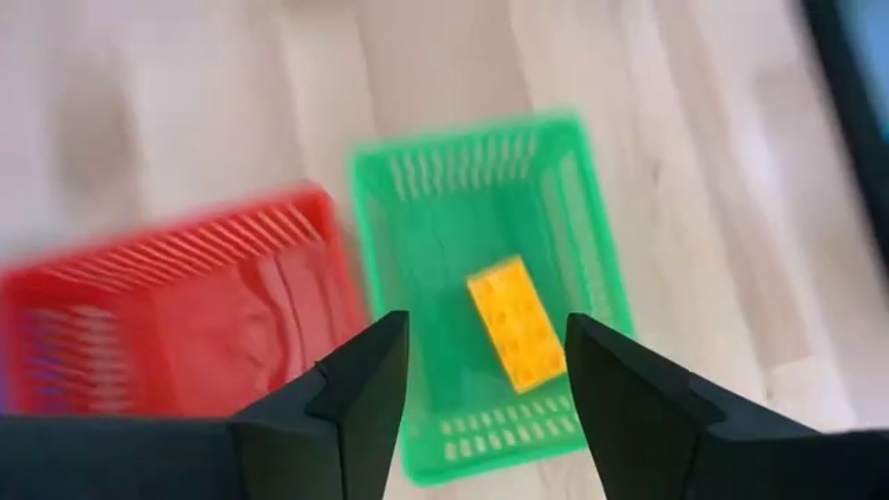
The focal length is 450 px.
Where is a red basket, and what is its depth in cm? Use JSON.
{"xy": [167, 327], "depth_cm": 25.1}
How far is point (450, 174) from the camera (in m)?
0.250
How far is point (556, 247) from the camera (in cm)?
26.5
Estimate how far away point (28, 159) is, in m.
0.261
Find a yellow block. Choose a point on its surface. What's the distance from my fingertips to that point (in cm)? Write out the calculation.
Where the fingertips would meet: at (490, 333), depth ≈ 11.0 cm
Yellow block: at (516, 322), depth ≈ 24.3 cm
Ahead = object depth - fingertip depth = 24.3 - 11.0 = 13.3 cm
Right of the fingertips ≈ 2.6 cm
Down from the fingertips ≈ 1.8 cm
Total distance = √(ahead² + right² + down²) = √(13.3² + 2.6² + 1.8²) = 13.7 cm
